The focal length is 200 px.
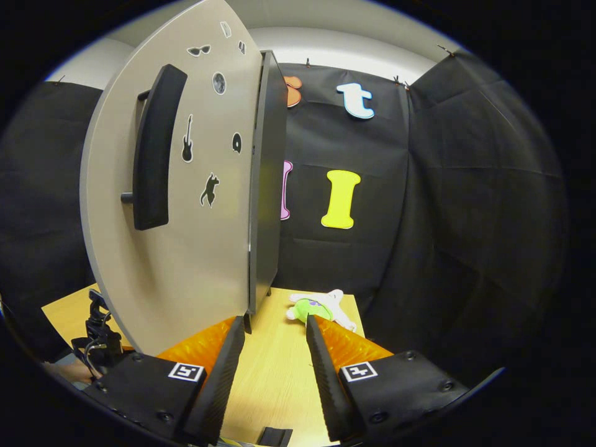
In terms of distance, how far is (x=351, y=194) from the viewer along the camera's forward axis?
94.0cm

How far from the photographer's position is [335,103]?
84.4 centimetres

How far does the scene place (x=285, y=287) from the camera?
3.385 ft

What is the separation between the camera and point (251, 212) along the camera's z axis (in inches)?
16.74

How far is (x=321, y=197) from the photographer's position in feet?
3.08

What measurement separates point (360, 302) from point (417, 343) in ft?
1.60

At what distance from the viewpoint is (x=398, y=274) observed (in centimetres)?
91.1

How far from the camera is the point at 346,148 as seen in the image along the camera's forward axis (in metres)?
0.89

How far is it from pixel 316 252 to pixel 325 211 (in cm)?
23.9

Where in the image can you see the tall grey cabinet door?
(174, 205)

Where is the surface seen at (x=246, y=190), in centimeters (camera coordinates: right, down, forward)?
(-10.5, -7.7, 39.3)

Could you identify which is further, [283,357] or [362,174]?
[362,174]

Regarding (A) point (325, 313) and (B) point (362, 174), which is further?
(B) point (362, 174)

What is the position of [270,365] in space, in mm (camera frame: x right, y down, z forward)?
(-58, 423, 395)

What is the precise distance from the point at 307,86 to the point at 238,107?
2.654 ft

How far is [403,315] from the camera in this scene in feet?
2.63

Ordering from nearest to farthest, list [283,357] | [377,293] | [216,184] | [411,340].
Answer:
[216,184] → [283,357] → [411,340] → [377,293]

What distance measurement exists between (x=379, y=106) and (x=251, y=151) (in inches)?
35.59
